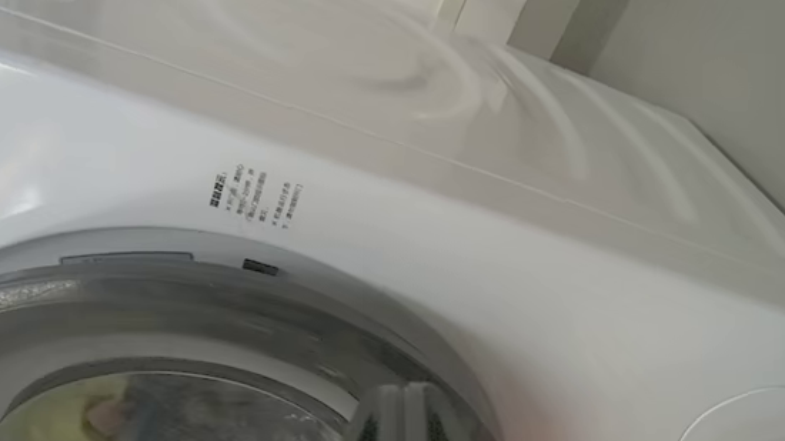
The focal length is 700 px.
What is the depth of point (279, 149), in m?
0.356
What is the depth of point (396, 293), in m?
0.406
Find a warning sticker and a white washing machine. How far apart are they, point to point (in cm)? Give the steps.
Warning sticker: pixel (251, 191), depth: about 36.6 cm
White washing machine: pixel (80, 191), depth: about 36.2 cm
Offset across the image: about 8.9 cm
Depth offset = 36.6 - 36.2 = 0.4 cm
Total distance = sqrt(offset across the image^2 + depth offset^2) = sqrt(8.9^2 + 0.4^2) = 8.9 cm
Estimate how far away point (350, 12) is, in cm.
59.3
